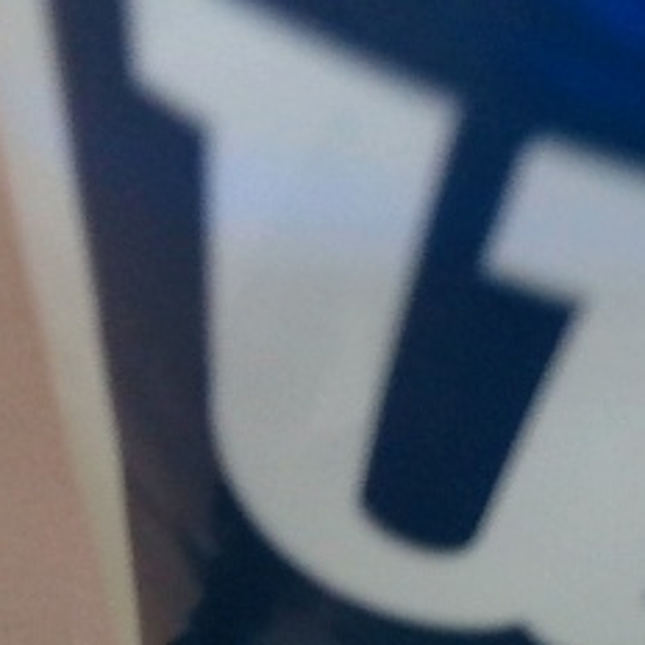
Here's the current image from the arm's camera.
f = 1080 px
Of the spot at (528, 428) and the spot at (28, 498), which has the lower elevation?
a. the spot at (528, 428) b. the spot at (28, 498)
b

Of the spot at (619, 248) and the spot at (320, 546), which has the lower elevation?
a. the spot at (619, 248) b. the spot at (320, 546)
b

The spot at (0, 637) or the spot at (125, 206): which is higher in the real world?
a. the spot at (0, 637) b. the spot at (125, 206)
b

